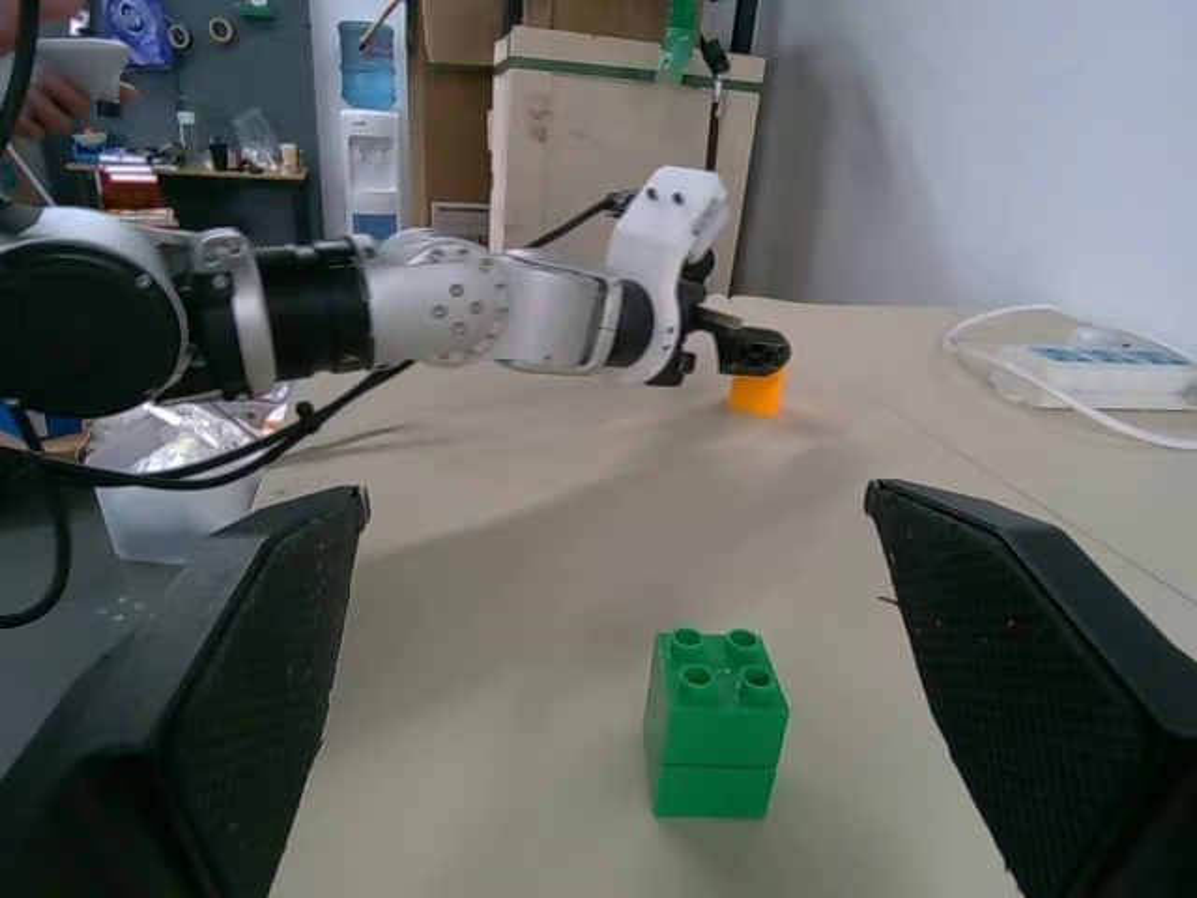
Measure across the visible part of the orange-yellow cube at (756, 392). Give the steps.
Real size ≈ 3.3 cm
Edges: (732, 392), (782, 392)
Size in the image = 782 - 732 = 50 px
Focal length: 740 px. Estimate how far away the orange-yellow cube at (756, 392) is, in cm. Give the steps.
Depth = focal length * real size / size in the image = 740 * 3.3 / 50 = 48.8 cm
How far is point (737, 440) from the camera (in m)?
0.453
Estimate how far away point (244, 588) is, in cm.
6.9
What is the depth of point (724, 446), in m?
0.443
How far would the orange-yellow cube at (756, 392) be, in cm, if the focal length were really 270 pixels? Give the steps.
Depth = focal length * real size / size in the image = 270 * 3.3 / 50 = 17.8 cm
